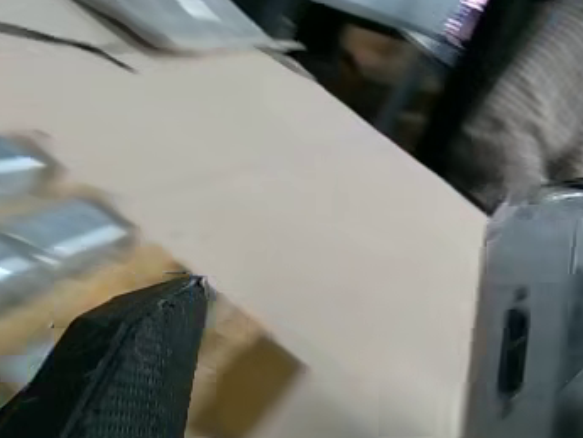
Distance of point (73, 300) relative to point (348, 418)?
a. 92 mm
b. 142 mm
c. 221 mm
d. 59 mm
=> b. 142 mm
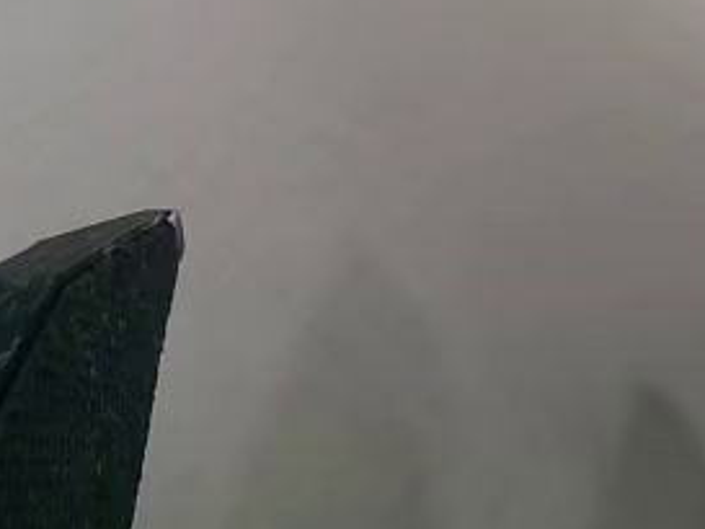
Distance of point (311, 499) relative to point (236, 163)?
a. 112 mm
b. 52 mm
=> b. 52 mm
